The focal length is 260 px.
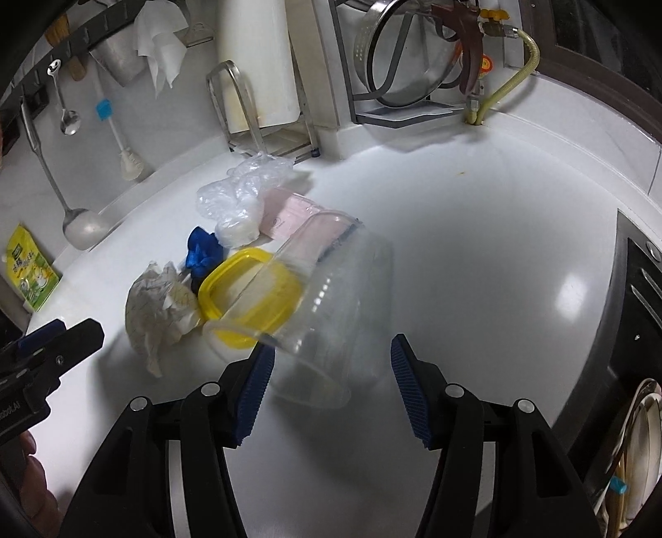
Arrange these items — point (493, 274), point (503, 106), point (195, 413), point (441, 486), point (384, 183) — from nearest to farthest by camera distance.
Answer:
1. point (441, 486)
2. point (195, 413)
3. point (493, 274)
4. point (384, 183)
5. point (503, 106)

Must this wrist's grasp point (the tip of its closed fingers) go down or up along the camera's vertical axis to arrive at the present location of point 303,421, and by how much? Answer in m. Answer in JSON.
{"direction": "down", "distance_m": 0.036}

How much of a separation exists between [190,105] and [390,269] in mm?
469

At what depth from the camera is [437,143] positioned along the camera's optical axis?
0.302 meters

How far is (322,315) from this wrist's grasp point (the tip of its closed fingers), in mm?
34

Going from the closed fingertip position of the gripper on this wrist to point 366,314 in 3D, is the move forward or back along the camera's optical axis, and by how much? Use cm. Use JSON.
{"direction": "forward", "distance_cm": 2.4}

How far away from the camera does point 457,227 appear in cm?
18.9

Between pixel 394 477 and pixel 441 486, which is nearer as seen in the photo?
pixel 441 486

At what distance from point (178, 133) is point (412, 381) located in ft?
1.725

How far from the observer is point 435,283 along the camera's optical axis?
159mm

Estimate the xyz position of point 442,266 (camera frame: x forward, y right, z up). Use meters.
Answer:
(0.166, 0.077, 0.011)

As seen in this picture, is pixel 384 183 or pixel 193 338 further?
pixel 384 183

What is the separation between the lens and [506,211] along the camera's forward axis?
0.634 feet

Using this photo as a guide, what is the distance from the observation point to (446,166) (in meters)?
0.254

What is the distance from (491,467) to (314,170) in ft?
1.062

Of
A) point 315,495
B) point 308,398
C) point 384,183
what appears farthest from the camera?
point 384,183

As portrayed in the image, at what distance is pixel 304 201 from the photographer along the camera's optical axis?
23.3 centimetres

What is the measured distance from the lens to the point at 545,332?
0.390ft

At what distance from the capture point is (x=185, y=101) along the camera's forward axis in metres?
0.319

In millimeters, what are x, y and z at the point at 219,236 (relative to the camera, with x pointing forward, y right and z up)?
(198, -95, 39)

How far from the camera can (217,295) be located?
173 mm

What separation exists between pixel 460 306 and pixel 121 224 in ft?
1.775

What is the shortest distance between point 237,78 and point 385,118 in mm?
176

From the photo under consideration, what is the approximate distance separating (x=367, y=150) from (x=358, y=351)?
0.896ft

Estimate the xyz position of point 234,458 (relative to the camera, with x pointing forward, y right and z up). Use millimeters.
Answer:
(107, -54, -97)

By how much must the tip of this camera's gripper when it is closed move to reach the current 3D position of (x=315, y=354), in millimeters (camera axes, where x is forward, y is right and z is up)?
(13, -11, -5)

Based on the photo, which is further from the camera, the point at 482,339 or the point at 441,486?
the point at 482,339
